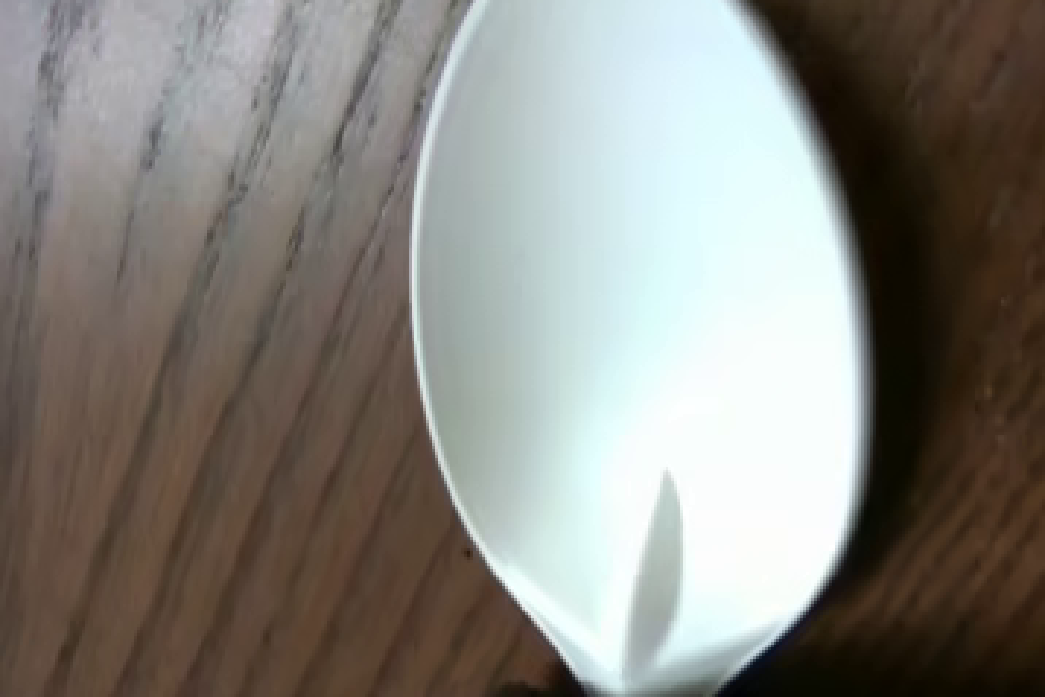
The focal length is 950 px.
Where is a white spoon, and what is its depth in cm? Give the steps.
Location: (643, 331)
Edge pixels: (439, 459), (865, 368)
Size in pixels = √((865 - 439)² + (459 - 368)²) = 436 px
Real size ≈ 3.9 cm
Depth = focal length · real size / size in pixels = 950 · 3.9 / 436 = 8.5 cm
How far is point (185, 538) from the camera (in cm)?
10.2
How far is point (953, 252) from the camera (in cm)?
7.9
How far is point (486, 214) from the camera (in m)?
0.082
